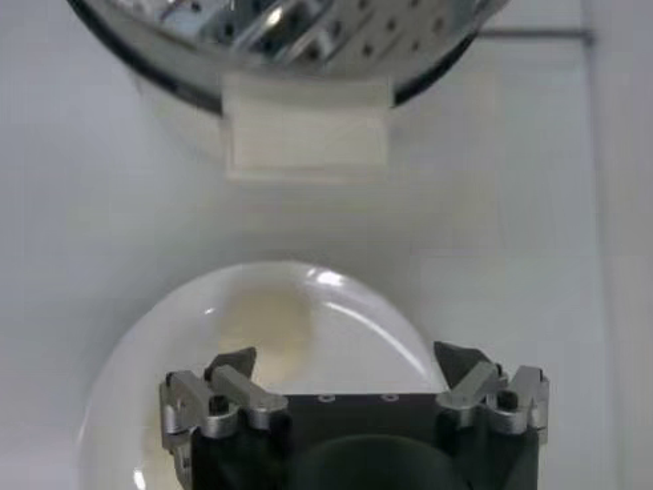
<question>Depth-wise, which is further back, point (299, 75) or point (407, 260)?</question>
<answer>point (407, 260)</answer>
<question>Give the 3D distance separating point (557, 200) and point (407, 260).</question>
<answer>17.6 cm</answer>
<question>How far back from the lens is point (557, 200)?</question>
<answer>45.2 cm</answer>
